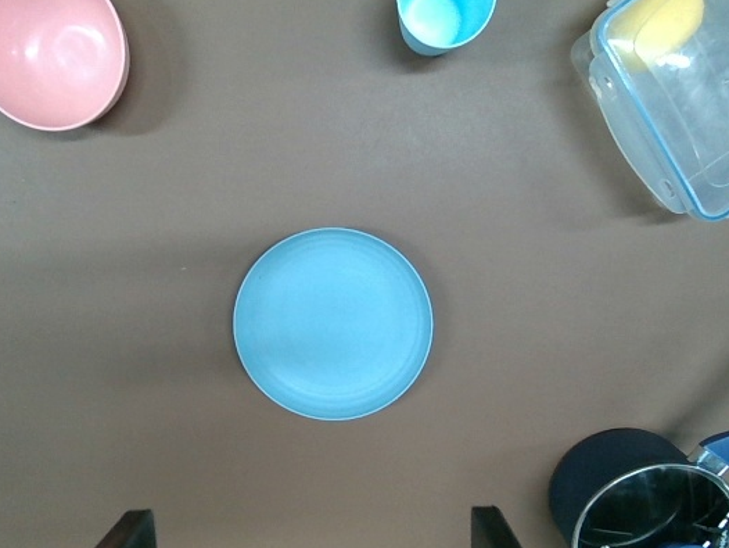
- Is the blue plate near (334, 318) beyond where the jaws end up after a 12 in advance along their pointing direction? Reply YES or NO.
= YES
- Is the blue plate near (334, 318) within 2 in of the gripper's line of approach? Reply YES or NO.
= YES
